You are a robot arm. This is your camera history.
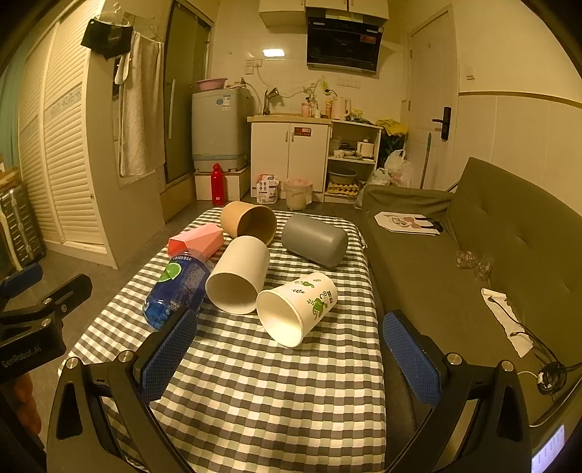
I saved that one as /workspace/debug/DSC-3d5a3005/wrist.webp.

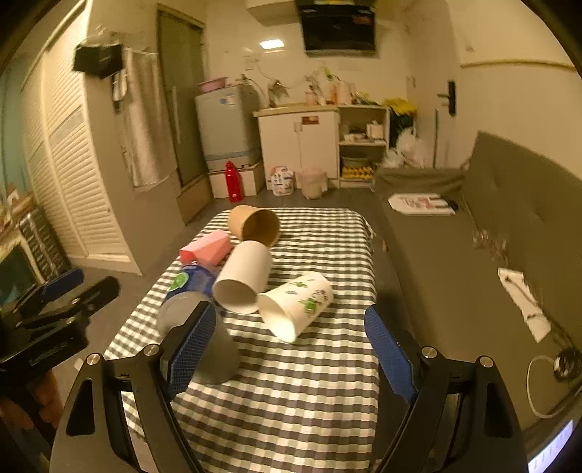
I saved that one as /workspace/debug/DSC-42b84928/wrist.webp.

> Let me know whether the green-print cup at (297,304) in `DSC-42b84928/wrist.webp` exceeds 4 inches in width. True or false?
False
